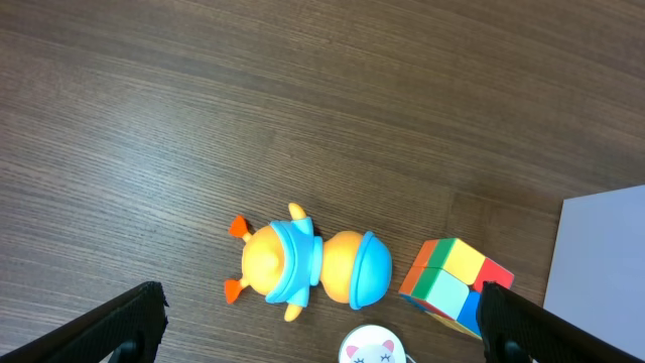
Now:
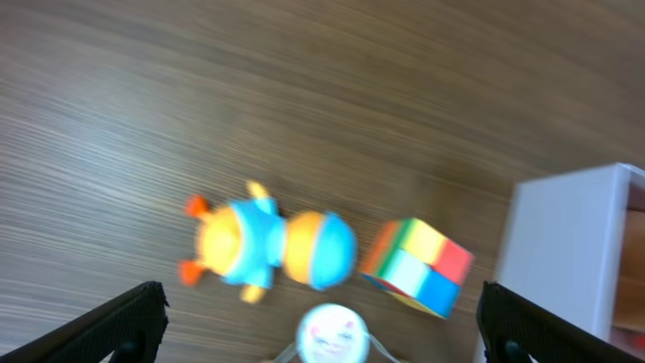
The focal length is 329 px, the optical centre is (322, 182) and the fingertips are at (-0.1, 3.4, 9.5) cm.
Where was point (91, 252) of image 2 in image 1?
[143, 271]
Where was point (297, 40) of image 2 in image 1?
[330, 64]
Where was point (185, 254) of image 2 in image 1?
[229, 273]
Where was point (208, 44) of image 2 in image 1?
[245, 72]
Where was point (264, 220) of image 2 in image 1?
[303, 240]
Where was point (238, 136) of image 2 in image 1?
[275, 158]
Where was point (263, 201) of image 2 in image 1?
[302, 221]
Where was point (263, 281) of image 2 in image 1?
[302, 300]
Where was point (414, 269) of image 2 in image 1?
[453, 289]
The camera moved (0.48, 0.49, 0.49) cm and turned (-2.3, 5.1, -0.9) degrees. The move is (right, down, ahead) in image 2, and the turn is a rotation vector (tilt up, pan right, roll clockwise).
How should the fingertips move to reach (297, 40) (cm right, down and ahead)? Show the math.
Same point in image 1: (330, 64)
Lens distortion: small
Without the rotation = (330, 64) rotated by (2.3, -5.1, 0.9) degrees = (303, 49)
Parallax in y = 49 − 40 = 9 px, too small to triangulate
Estimated depth ≈ 29.2 cm
Right of the camera = (x − centre x) × depth / focal length = (297 − 322) × 29.2 / 329 = -2.2 cm
Down from the camera = (y − centre y) × depth / focal length = (40 − 182) × 29.2 / 329 = -12.6 cm
From the fingertips = (right, down, depth) − fingertips = (-2.2, -12.6, 29.2) − (-0.1, 3.4, 9.5) = (-2.1, -16.0, 19.7) cm
Would closing now pinch that exact spot? no
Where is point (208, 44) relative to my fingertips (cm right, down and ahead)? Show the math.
Same point in image 1: (245, 72)
Lens distortion: small
Without the rotation = (245, 72) rotated by (2.3, -5.1, 0.9) degrees = (214, 53)
Parallax in y = 53 − 44 = 9 px, too small to triangulate
Estimated depth ≈ 27.3 cm
Right of the camera = (x − centre x) × depth / focal length = (208 − 322) × 27.3 / 329 = -9.5 cm
Down from the camera = (y − centre y) × depth / focal length = (44 − 182) × 27.3 / 329 = -11.5 cm
From the fingertips = (right, down, depth) − fingertips = (-9.5, -11.5, 27.3) − (-0.1, 3.4, 9.5) = (-9.4, -14.9, 17.8) cm
Would closing now pinch that exact spot? no
